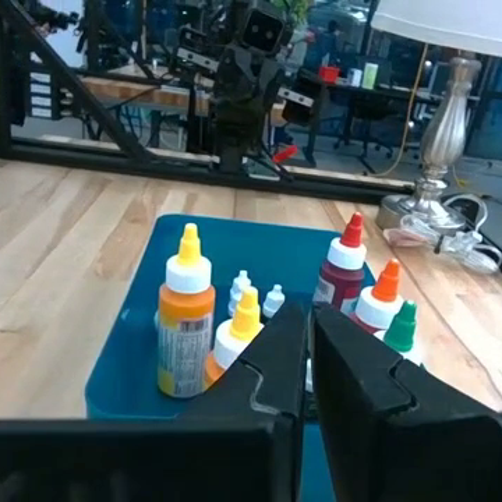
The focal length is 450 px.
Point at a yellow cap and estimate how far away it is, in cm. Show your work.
Position in the image: (244, 321)
Edge pixels: (241, 338), (257, 291)
Apparent span = √((257 - 241)² + (338 - 291)²) = 50 px
Actual span ≈ 2.5 cm
Distance = focal length · actual span / apparent span = 450 · 2.5 / 50 = 22.5 cm
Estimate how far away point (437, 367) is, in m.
0.382
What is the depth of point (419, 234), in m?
0.592
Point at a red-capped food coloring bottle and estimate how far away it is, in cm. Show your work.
Position in the image: (340, 276)
Edge pixels: (328, 256), (363, 266)
Apparent span = √((363 - 328)² + (266 - 256)²) = 36 px
Actual span ≈ 2.5 cm
Distance = focal length · actual span / apparent span = 450 · 2.5 / 36 = 31.2 cm
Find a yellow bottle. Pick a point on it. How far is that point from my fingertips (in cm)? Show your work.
Where the fingertips would meet: at (315, 327), depth ≈ 10.9 cm
Yellow bottle: at (186, 292), depth ≈ 26.9 cm
Forward = object depth - fingertip depth = 26.9 - 10.9 = 16.0 cm
Right of the fingertips ≈ -6.1 cm
Down from the fingertips ≈ 0.6 cm
Distance = √(forward² + right² + down²) = √(16.0² + (-6.1)² + 0.6²) = 17.1 cm
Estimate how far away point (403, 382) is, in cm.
6.7
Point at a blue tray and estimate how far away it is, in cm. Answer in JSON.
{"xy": [279, 251], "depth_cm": 44.8}
